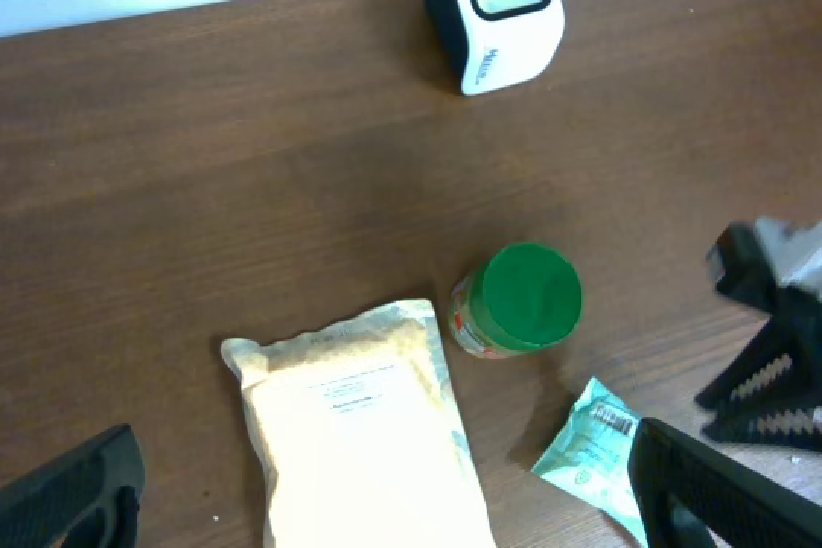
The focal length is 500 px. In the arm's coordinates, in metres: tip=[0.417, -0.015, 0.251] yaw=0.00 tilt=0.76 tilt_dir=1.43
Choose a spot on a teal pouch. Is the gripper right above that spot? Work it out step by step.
Teal pouch: at (582, 465)
Going straight down, the gripper lands at: (338, 431)
Error right in the picture ≈ 0.161 m
Error up in the picture ≈ -0.020 m
Picture right, in the arm's axes = (cos(yaw), sin(yaw)) = (cos(0.00), sin(0.00)) = (1.000, 0.000)
Picture up, in the arm's axes = (-sin(yaw), cos(yaw)) = (0.000, 1.000)
Move = error right * picture right + error up * picture up = 0.161 * (1.000, 0.000) + (-0.020) * (0.000, 1.000) = (0.161, -0.020) m
Goal = tip + move = (0.417, -0.015) + (0.161, -0.020) = (0.578, -0.035) m
Length of the move = sqrt(0.161^2 + (-0.020)^2) = 0.162 m
Lined up (within 0.02 m)? 0.162 >= 0.02, so no
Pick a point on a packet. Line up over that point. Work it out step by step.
Packet: at (352, 413)
Going straight down, the gripper lands at: (338, 431)
Error right in the picture ≈ 0.009 m
Error up in the picture ≈ 0.012 m
Picture right, in the arm's axes = (cos(yaw), sin(yaw)) = (cos(0.00), sin(0.00)) = (1.000, 0.000)
Picture up, in the arm's axes = (-sin(yaw), cos(yaw)) = (0.000, 1.000)
Move = error right * picture right + error up * picture up = 0.009 * (1.000, 0.000) + 0.012 * (0.000, 1.000) = (0.009, 0.012) m
Goal = tip + move = (0.417, -0.015) + (0.009, 0.012) = (0.426, -0.003) m
Length of the move = sqrt(0.009^2 + 0.012^2) = 0.015 m
Lined up before the move (within 0.02 m)? 0.015 < 0.02, so yes
